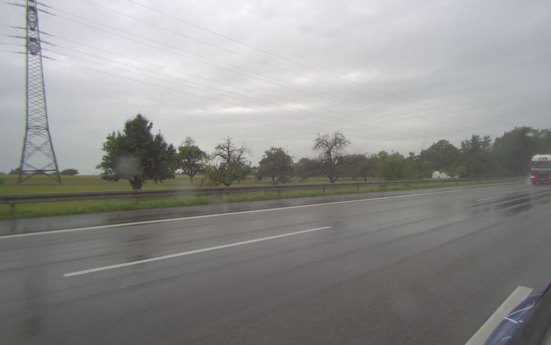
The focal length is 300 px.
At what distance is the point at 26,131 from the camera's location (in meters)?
53.0

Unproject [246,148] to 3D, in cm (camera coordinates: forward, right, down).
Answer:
(3478, -343, -274)

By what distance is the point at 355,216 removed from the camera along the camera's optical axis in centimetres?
958

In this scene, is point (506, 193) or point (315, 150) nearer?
point (506, 193)

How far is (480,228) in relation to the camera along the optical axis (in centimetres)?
761

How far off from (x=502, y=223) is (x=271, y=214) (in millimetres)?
6695

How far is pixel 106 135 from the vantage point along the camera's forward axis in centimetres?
2690

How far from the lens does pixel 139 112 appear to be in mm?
28942

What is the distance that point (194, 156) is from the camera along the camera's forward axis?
52090mm

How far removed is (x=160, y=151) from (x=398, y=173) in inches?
1820

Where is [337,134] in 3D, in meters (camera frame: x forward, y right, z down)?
(46.06, 9.60, -5.64)

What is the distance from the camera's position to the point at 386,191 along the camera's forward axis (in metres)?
21.6

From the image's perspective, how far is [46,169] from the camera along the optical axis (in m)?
57.4

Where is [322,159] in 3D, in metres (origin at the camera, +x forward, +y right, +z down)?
(45.70, 7.21, -1.85)

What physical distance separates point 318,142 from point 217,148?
18852mm

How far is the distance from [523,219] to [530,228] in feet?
5.18

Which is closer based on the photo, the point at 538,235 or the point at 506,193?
the point at 538,235

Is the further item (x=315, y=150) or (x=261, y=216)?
(x=315, y=150)

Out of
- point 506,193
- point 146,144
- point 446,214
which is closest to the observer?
point 446,214

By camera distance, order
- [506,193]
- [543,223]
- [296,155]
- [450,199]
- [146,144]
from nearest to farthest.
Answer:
[543,223] → [450,199] → [506,193] → [146,144] → [296,155]

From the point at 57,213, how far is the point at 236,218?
6.44 meters

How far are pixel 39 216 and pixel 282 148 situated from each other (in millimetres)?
60133

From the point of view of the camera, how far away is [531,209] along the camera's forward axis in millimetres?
11457
